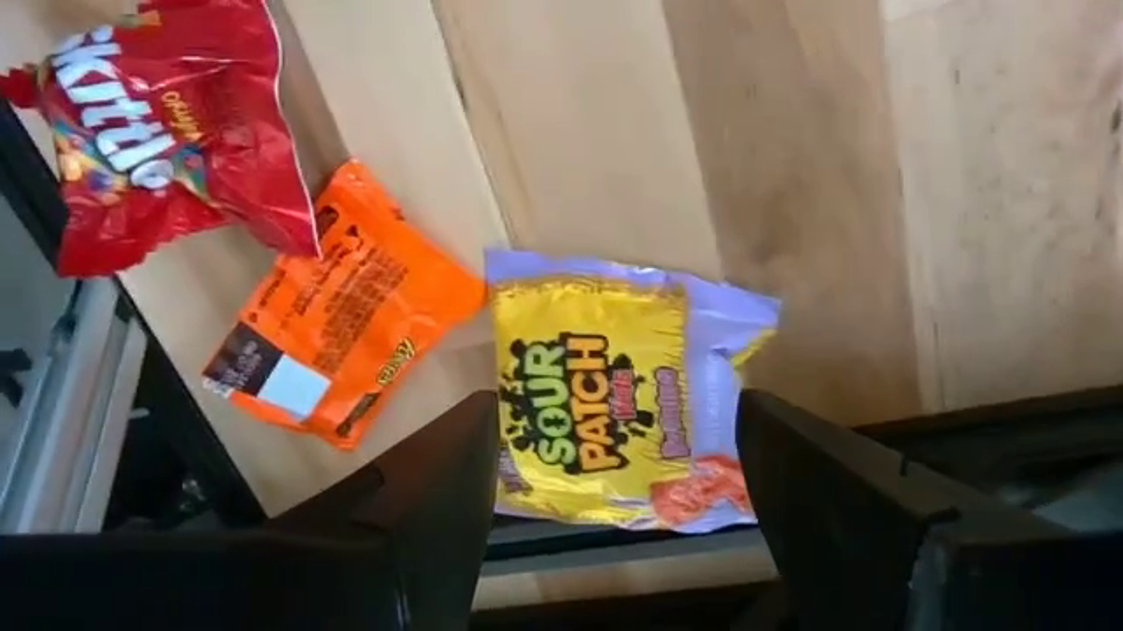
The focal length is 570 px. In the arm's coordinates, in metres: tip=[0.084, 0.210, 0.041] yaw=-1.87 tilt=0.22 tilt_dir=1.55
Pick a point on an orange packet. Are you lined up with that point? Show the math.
Orange packet: at (343, 325)
Going straight down, the gripper lands at: (645, 336)
Error right in the picture ~ -0.084 m
Error up in the picture ~ -0.006 m
Picture right, in the arm's axes = (cos(yaw), sin(yaw)) = (cos(-1.87), sin(-1.87)) = (-0.295, -0.956)
Picture up, in the arm's axes = (-sin(yaw), cos(yaw)) = (0.956, -0.295)
Move = error right * picture right + error up * picture up = -0.084 * (-0.295, -0.956) + (-0.006) * (0.956, -0.295) = (0.019, 0.082) m
Goal = tip + move = (0.084, 0.210) + (0.019, 0.082) = (0.103, 0.292) m
Length of the move = sqrt(0.019**2 + 0.082**2) = 0.084 m
Lined up (within 0.02 m)? 0.084 >= 0.02, so no
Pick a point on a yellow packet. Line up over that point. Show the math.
Yellow packet: at (604, 407)
Going straight down, the gripper lands at: (645, 336)
Error right in the picture ~ -0.010 m
Error up in the picture ~ -0.020 m
Picture right, in the arm's axes = (cos(yaw), sin(yaw)) = (cos(-1.87), sin(-1.87)) = (-0.295, -0.956)
Picture up, in the arm's axes = (-sin(yaw), cos(yaw)) = (0.956, -0.295)
Move = error right * picture right + error up * picture up = -0.010 * (-0.295, -0.956) + (-0.020) * (0.956, -0.295) = (-0.016, 0.015) m
Goal = tip + move = (0.084, 0.210) + (-0.016, 0.015) = (0.068, 0.225) m
Length of the move = sqrt((-0.016)**2 + 0.015**2) = 0.022 m
Lined up before moving (within 0.02 m)? 0.022 >= 0.02, so no
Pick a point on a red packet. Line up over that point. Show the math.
Red packet: at (151, 121)
Going straight down, the gripper lands at: (645, 336)
Error right in the picture ~ -0.112 m
Error up in the picture ~ 0.049 m
Picture right, in the arm's axes = (cos(yaw), sin(yaw)) = (cos(-1.87), sin(-1.87)) = (-0.295, -0.956)
Picture up, in the arm's axes = (-sin(yaw), cos(yaw)) = (0.956, -0.295)
Move = error right * picture right + error up * picture up = -0.112 * (-0.295, -0.956) + 0.049 * (0.956, -0.295) = (0.080, 0.093) m
Goal = tip + move = (0.084, 0.210) + (0.080, 0.093) = (0.164, 0.303) m
Length of the move = sqrt(0.080**2 + 0.093**2) = 0.123 m
Lined up before moving (within 0.02 m)? 0.123 >= 0.02, so no
